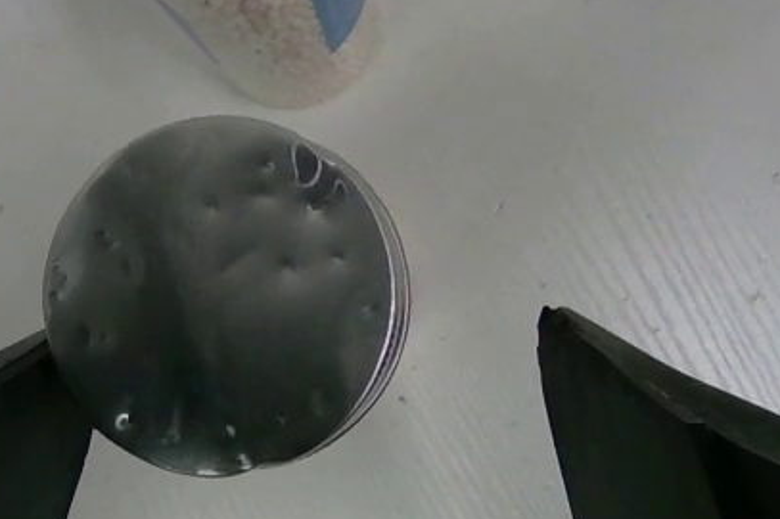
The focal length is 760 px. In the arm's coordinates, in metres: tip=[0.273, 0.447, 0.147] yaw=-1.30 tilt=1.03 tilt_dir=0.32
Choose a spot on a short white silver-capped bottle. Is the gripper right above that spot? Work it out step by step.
Short white silver-capped bottle: at (227, 292)
Where the gripper would land: (320, 327)
Error right in the picture: about -0.010 m
Error up in the picture: about 0.005 m
Picture right, in the arm's axes = (cos(yaw), sin(yaw)) = (cos(-1.30), sin(-1.30)) = (0.267, -0.964)
Picture up, in the arm's axes = (-sin(yaw), cos(yaw)) = (0.964, 0.267)
Move = error right * picture right + error up * picture up = -0.010 * (0.267, -0.964) + 0.005 * (0.964, 0.267) = (0.002, 0.011) m
Goal = tip + move = (0.273, 0.447) + (0.002, 0.011) = (0.275, 0.458) m
Length of the move = sqrt(0.002^2 + 0.011^2) = 0.011 m
Lined up (within 0.02 m)? 0.011 < 0.02, so yes
